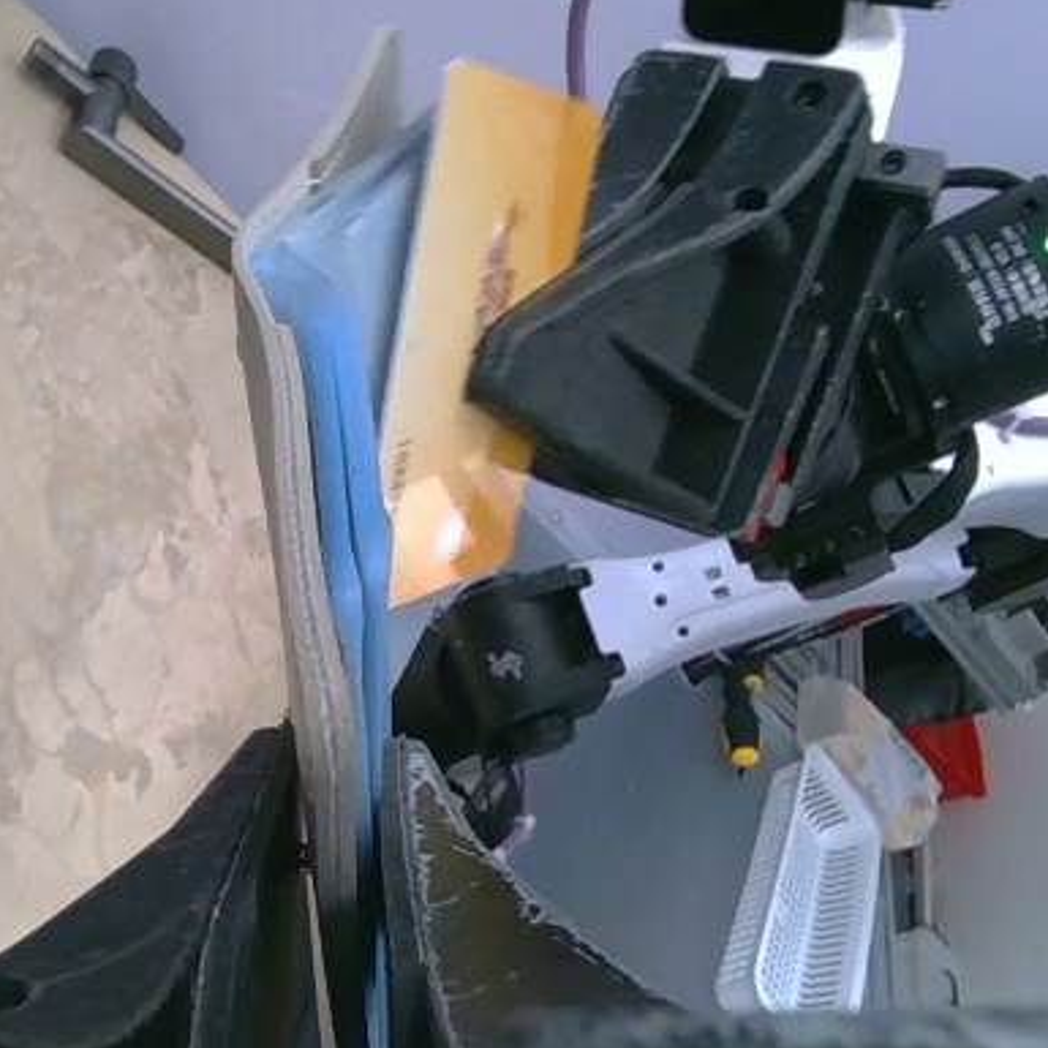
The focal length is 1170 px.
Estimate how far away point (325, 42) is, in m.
0.715
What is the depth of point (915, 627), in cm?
140.6
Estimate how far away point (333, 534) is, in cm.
12.4
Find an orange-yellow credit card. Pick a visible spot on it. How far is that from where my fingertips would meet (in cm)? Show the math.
Where the fingertips would meet: at (338, 755), depth ≈ 14.8 cm
Orange-yellow credit card: at (515, 132), depth ≈ 18.3 cm
Forward = object depth - fingertip depth = 18.3 - 14.8 = 3.5 cm
Right of the fingertips ≈ 2.6 cm
Down from the fingertips ≈ -9.2 cm
Straight-line distance = √(forward² + right² + down²) = √(3.5² + 2.6² + (-9.2)²) = 10.2 cm
